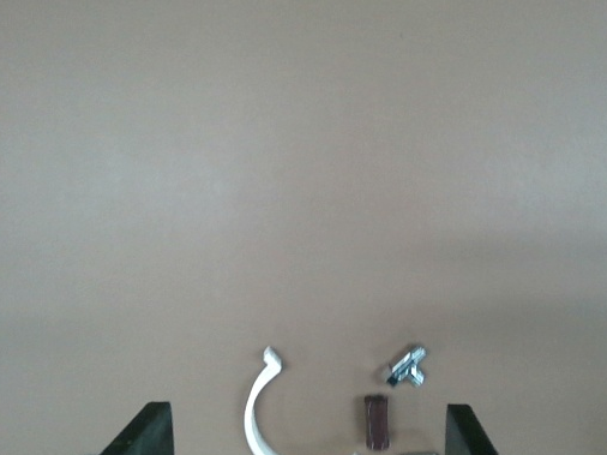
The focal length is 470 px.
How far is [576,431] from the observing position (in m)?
0.56

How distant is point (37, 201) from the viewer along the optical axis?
57.6 centimetres

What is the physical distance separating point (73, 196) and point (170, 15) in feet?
0.79

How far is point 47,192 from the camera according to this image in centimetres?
57.5

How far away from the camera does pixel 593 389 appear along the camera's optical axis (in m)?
0.55

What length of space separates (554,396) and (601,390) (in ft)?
0.20

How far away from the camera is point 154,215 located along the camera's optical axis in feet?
1.87

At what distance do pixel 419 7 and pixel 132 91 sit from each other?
0.35 meters

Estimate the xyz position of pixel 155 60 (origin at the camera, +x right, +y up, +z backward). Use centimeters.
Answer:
(-17.1, 19.3, -56.4)

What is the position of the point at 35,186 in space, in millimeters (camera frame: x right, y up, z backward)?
(-316, 47, -576)

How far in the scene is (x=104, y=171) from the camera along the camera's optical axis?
571mm

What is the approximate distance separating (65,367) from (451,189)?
520mm

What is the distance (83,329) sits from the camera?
1.899 feet

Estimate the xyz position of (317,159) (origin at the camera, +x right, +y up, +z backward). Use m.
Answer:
(0.017, 0.081, -0.559)

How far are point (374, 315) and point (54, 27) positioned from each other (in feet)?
1.65

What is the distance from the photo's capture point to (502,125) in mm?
547

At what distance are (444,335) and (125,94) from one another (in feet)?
1.57

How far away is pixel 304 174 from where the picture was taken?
1.839 feet
